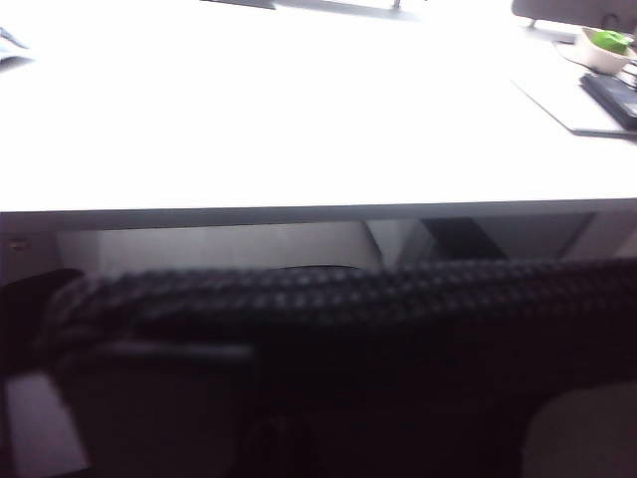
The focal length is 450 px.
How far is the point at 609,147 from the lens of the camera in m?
0.72

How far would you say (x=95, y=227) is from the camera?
410mm

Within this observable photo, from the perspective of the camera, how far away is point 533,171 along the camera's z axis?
1.997 ft

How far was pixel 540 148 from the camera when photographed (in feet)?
2.18

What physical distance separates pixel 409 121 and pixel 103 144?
398mm

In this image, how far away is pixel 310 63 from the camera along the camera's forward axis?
0.73m

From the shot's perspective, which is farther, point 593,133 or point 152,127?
point 593,133

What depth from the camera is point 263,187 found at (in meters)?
0.47

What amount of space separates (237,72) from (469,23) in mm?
699

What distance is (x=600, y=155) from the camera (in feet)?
2.26

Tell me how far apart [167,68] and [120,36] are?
0.11m

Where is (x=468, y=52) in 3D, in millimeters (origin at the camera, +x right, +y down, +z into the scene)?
(289, -384, 928)

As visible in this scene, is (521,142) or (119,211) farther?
(521,142)

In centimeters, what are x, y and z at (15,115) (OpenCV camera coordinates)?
(-32.8, -13.2, 47.7)

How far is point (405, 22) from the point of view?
1.00 m

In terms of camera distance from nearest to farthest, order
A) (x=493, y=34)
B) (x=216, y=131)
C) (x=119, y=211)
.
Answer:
(x=119, y=211), (x=216, y=131), (x=493, y=34)

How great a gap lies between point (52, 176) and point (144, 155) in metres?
0.09

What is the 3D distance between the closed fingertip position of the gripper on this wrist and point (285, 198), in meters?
0.38

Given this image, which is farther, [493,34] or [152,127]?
[493,34]

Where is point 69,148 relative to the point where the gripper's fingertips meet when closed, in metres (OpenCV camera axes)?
(-0.248, -0.129, 0.359)

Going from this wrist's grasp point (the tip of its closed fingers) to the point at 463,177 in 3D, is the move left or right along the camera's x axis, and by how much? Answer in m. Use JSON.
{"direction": "right", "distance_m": 0.179}

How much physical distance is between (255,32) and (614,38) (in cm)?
78.9

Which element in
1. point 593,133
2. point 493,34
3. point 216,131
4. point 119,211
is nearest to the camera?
point 119,211

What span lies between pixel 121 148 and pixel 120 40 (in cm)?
28.5

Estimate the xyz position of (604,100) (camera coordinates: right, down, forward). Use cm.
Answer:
(48.7, -24.6, 79.6)

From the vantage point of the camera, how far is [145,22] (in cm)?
72.4
